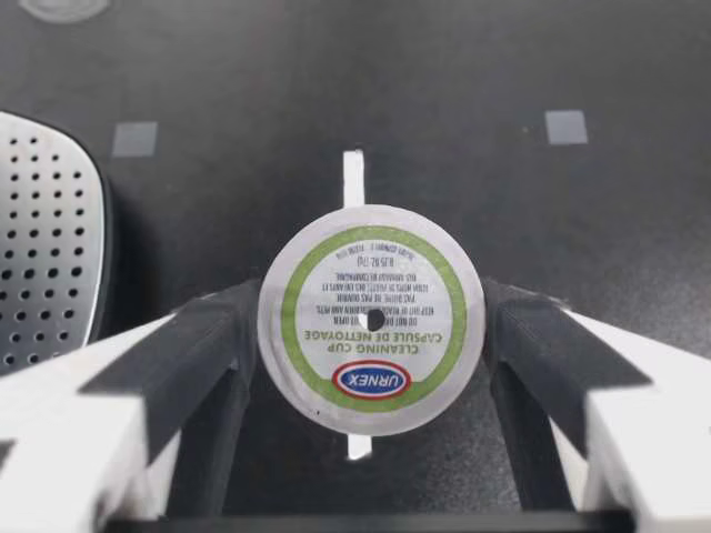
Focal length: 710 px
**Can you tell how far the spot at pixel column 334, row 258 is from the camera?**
117 mm from the camera.

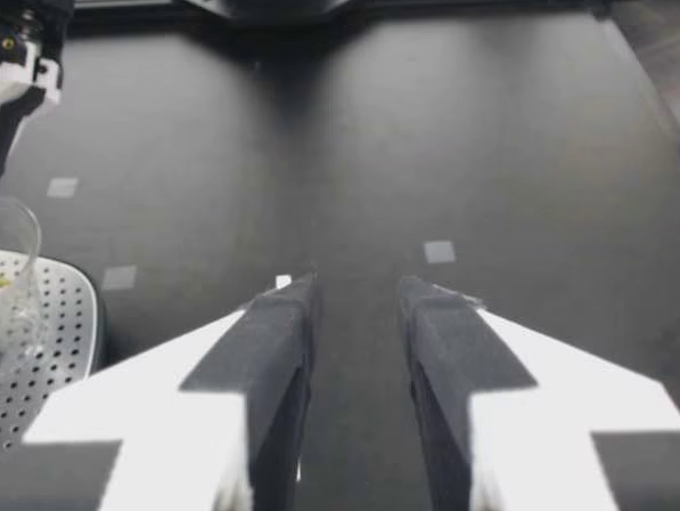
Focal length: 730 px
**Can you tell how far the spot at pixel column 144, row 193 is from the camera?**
520 mm from the camera.

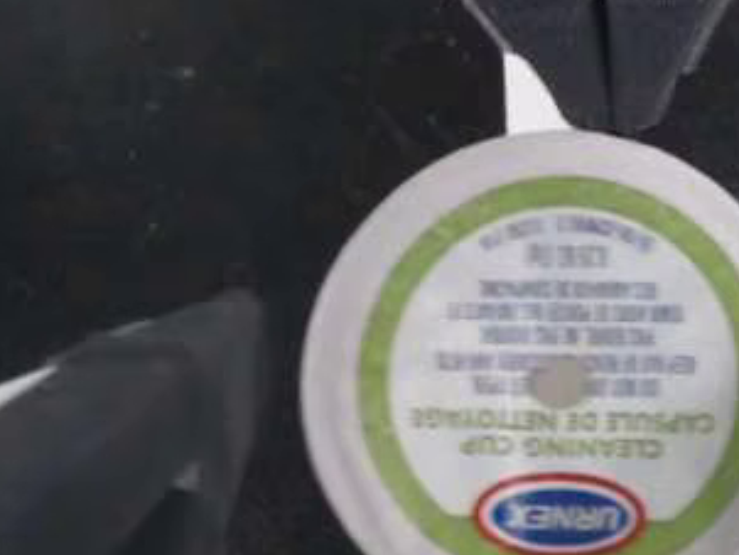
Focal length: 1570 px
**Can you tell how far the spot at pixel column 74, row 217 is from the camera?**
202 mm from the camera.

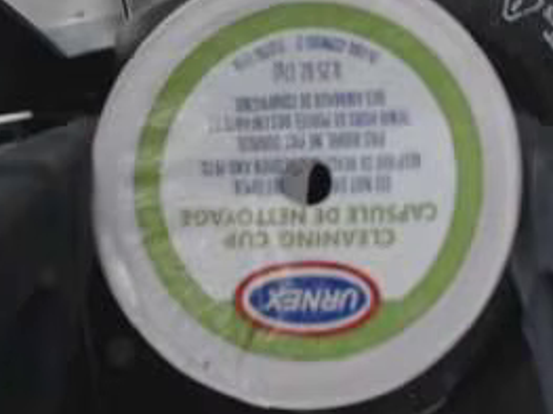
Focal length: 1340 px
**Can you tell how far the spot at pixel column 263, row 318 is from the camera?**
117 mm from the camera.

